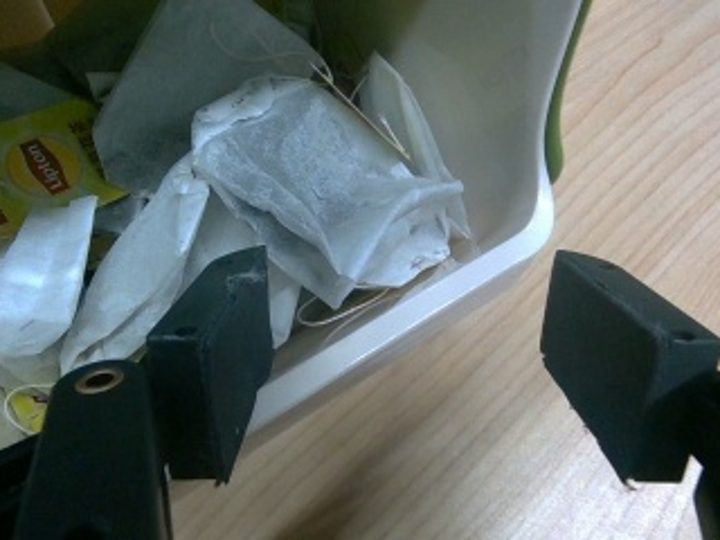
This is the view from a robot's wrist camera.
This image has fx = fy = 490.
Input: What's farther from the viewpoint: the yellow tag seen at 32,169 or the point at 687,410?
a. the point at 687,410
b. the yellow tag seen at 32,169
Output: b. the yellow tag seen at 32,169
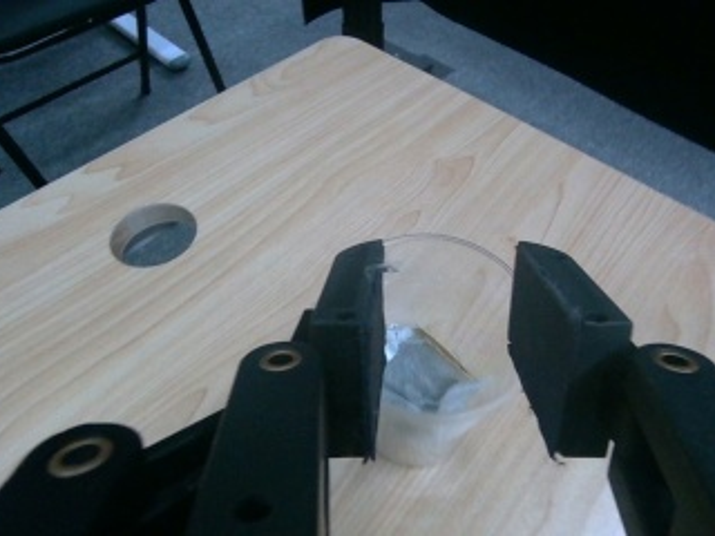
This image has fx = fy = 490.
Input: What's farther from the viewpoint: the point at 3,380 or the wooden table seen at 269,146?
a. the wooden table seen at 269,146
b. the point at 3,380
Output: a. the wooden table seen at 269,146
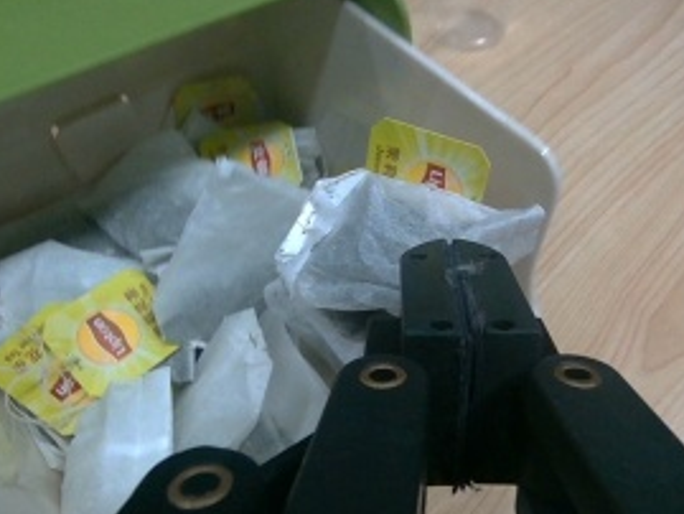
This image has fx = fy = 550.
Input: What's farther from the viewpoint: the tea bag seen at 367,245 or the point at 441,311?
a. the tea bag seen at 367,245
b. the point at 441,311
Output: a. the tea bag seen at 367,245
